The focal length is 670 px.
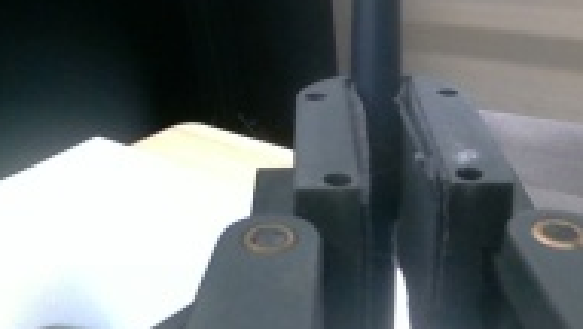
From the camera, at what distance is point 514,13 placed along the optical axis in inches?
56.23

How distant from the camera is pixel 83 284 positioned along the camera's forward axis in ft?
1.391

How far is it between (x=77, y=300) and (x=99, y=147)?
0.788 feet

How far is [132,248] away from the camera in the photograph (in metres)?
0.453

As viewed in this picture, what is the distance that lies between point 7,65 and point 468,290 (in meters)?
1.273

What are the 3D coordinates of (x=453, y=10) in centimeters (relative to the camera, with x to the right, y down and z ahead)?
(38.5, -36.6, 153.1)

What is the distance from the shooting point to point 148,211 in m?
0.495

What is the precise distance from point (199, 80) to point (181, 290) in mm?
1233

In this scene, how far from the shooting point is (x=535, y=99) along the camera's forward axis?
1.488 meters

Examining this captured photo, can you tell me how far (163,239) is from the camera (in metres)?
0.457

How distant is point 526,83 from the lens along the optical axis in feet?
4.879

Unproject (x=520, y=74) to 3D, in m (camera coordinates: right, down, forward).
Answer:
(0.526, -0.206, 1.488)

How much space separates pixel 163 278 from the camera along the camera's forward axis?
0.416 meters

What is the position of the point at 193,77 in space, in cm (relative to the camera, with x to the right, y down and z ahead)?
(-23.5, -21.3, 161.1)

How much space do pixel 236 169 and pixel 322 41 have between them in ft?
2.738

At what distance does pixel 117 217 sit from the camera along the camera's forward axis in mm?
494
